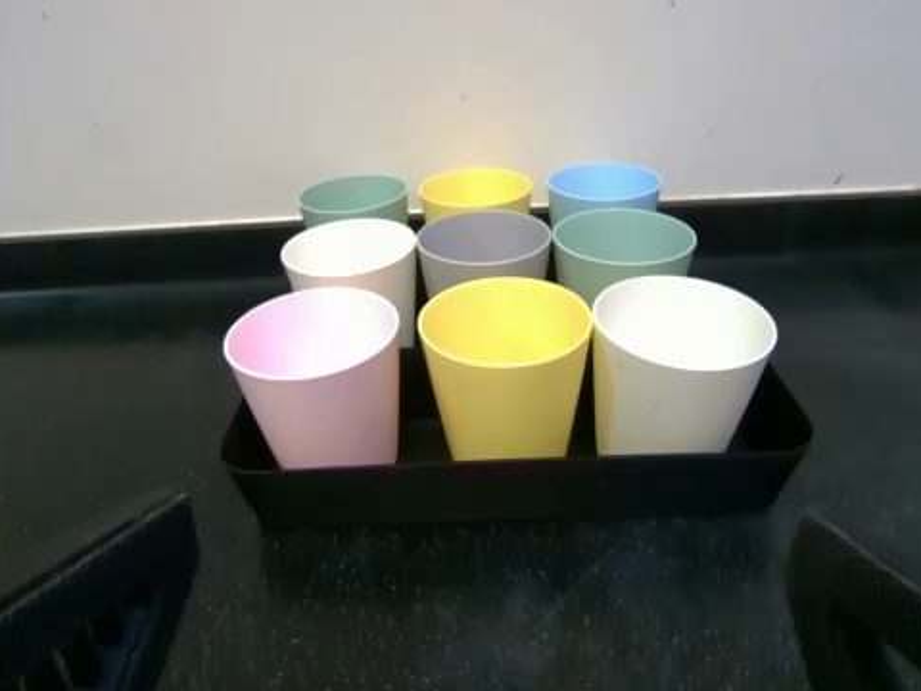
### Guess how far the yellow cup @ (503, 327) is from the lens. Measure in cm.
30.6 cm.

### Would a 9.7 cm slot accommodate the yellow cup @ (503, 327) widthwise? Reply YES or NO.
YES.

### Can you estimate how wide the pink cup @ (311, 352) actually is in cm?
6.7 cm.

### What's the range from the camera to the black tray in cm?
27.0 cm.

